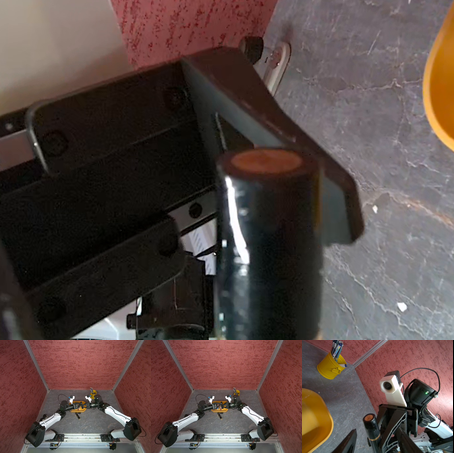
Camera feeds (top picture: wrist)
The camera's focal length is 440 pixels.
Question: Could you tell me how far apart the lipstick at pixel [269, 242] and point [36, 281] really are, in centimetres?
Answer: 9.9 cm

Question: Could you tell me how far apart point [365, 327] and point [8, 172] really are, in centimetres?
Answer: 32.9 cm

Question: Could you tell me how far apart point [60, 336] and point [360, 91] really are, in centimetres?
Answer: 36.2 cm

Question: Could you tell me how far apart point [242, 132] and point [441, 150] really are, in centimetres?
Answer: 26.4 cm

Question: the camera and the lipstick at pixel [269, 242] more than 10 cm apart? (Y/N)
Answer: N

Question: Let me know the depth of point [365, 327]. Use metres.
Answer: 0.383 m

